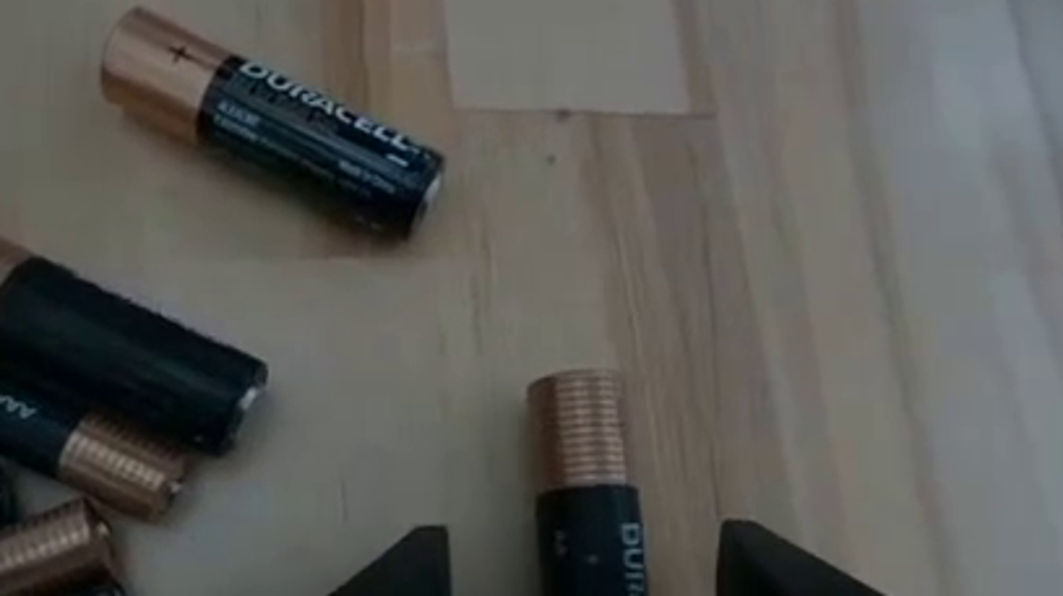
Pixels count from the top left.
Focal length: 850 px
Question: Grasp planning: width of the black-and-copper Duracell battery at (178, 81)? Tell me briefly.
Answer: Maybe 1.3 cm.

Question: How long is it, the black-and-copper Duracell battery at (178, 81)? Tell me briefly.
Answer: Looks like 4.9 cm.

Question: From this vantage point, how far off is the black-and-copper Duracell battery at (178, 81)? Tell me briefly.
Answer: Somewhere near 11.6 cm.

